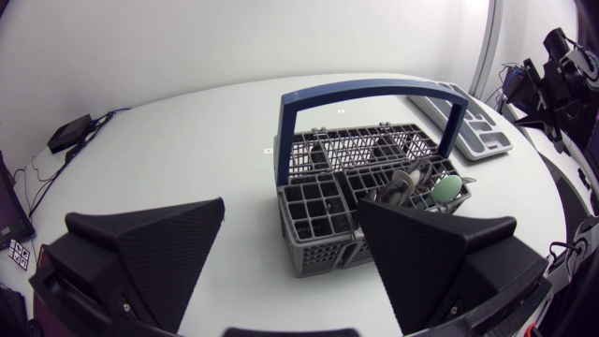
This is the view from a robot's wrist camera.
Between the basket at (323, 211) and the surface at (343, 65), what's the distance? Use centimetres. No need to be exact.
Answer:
70 cm.
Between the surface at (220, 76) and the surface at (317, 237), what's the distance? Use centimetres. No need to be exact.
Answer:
65 cm.
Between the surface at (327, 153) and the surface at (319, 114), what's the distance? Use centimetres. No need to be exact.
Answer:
30 cm.
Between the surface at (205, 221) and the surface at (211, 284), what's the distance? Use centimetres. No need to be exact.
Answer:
21 cm.
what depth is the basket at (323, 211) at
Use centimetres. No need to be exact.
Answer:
19 cm.
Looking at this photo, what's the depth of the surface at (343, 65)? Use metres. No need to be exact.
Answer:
0.75 m.
